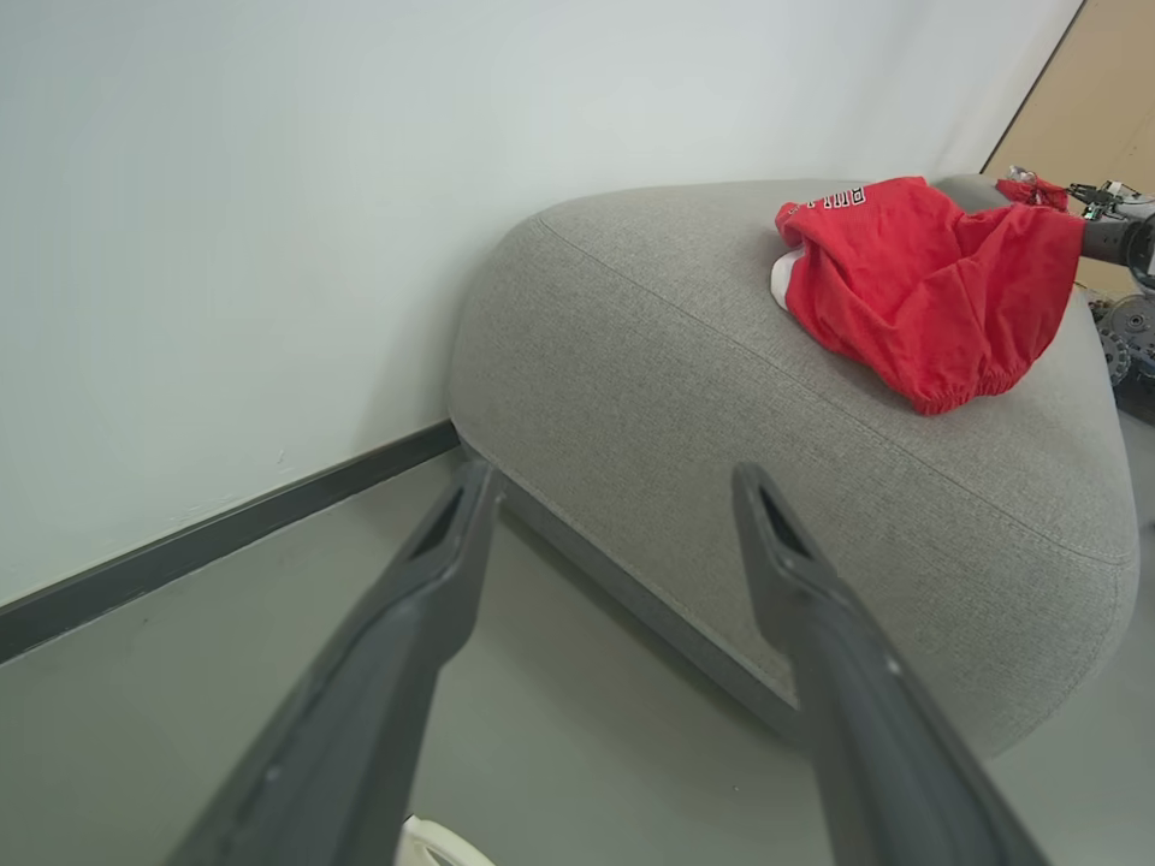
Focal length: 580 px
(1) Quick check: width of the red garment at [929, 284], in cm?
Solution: 17 cm.
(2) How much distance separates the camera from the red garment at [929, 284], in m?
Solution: 0.38 m.
